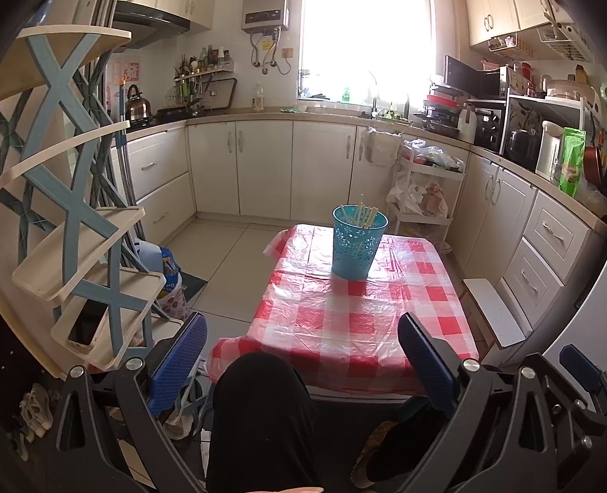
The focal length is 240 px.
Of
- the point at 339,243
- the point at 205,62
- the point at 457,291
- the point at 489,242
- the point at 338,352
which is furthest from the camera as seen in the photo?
the point at 205,62

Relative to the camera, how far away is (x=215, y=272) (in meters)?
1.277

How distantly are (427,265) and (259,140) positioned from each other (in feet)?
4.028

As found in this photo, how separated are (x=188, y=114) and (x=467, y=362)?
6.803ft

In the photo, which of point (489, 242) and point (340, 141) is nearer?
point (489, 242)

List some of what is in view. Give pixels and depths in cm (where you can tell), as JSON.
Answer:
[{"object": "red-and-white checked cloth", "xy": [341, 325], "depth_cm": 49.5}, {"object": "phone", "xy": [87, 325]}, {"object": "blue perforated basket", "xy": [359, 244], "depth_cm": 55.7}, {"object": "blue-and-cream shelf rack", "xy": [84, 244]}]

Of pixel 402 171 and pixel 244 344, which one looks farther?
pixel 402 171

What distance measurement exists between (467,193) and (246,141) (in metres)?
1.477

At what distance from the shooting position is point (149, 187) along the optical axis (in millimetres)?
1141

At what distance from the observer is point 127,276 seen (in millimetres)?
450

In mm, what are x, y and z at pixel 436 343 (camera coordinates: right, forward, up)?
(52, 76, -38)

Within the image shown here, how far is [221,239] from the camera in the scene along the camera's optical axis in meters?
1.562

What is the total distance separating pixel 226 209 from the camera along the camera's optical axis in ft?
5.585

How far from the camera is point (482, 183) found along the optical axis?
1063mm

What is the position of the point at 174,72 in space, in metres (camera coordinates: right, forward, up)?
(-1.151, 1.456, 1.562)

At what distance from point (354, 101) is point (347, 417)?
80.16 inches

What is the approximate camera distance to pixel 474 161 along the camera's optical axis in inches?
44.96

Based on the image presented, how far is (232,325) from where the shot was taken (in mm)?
989
